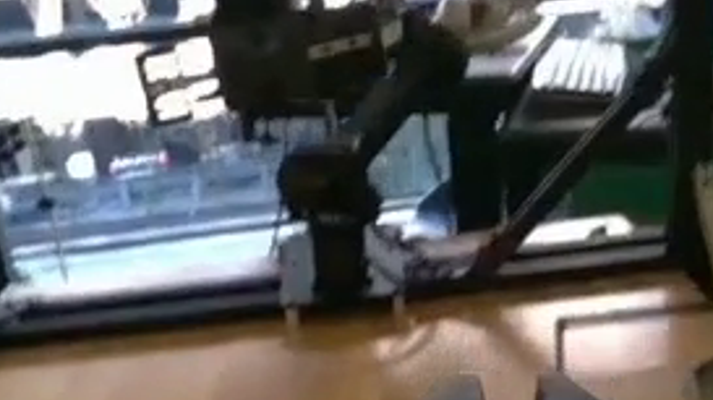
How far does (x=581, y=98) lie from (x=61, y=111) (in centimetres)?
272.9

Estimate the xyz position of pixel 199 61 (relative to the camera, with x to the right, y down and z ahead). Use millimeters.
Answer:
(-119, -106, 675)

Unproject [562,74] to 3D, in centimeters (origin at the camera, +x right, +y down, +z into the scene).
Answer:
(33.8, -20.3, 137.3)

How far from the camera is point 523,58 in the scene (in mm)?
1353

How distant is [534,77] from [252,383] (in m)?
0.82

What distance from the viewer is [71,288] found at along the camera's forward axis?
3.209 ft

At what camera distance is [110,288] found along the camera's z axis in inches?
37.70

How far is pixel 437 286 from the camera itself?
0.87m

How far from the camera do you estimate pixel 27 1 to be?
3467 mm

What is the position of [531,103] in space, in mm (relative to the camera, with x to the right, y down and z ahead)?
(275, -149, 1315)

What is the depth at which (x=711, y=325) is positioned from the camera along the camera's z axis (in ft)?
2.43

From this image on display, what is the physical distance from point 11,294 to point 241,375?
36.9cm

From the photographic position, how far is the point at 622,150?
110.0 centimetres

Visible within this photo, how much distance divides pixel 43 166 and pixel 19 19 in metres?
0.57

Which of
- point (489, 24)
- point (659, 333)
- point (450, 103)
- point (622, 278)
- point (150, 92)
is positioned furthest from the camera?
point (489, 24)

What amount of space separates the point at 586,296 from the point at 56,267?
2.82 meters

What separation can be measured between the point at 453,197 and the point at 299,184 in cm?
50.7

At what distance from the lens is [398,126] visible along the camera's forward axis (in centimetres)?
89.5

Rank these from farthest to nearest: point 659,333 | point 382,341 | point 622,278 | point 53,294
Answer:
point 53,294
point 622,278
point 382,341
point 659,333

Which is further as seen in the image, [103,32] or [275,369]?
[103,32]

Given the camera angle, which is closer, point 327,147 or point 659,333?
point 659,333

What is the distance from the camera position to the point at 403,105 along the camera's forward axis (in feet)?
2.96

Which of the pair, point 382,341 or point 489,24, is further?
point 489,24
